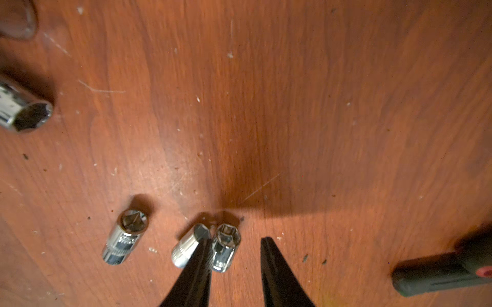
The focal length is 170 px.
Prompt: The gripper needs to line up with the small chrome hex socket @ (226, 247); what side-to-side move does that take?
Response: left 0.8 centimeters

